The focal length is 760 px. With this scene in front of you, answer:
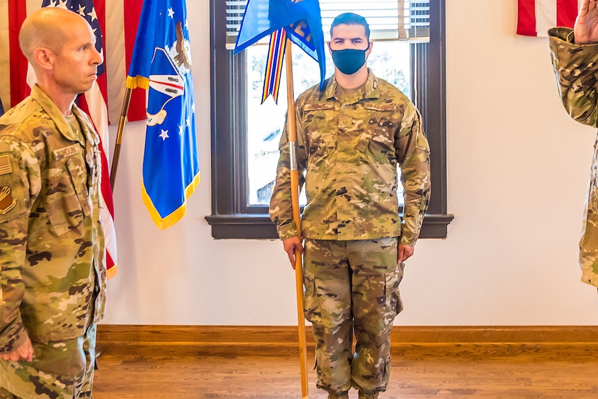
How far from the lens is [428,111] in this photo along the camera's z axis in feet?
13.4

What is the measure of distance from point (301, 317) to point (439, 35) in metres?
1.72

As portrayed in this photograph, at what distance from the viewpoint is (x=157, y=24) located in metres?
3.78

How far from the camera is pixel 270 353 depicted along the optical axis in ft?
13.9

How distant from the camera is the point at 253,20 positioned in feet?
10.4

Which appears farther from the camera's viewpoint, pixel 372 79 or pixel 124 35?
pixel 124 35

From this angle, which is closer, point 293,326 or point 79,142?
point 79,142

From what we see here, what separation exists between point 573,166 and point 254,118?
1768 millimetres

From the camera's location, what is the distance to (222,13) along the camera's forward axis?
411cm

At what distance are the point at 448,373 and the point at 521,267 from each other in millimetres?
725

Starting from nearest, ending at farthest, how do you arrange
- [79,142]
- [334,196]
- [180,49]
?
[79,142] < [334,196] < [180,49]

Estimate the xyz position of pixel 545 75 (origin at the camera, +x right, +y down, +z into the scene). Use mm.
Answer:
(1337, -667, 4012)

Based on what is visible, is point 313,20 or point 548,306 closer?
point 313,20

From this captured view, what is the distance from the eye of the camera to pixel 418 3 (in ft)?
13.2

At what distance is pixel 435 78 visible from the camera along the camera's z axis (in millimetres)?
4049

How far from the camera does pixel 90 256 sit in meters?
2.18

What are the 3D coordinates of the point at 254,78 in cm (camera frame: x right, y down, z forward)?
(-24, -67, 417)

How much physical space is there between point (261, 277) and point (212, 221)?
1.34ft

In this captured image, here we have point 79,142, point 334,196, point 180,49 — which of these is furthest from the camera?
point 180,49

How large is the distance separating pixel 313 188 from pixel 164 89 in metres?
1.14

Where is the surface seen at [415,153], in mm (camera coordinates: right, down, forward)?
(472, -188, 3063)

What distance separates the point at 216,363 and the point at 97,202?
6.80ft

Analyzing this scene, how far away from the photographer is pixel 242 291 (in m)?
4.31
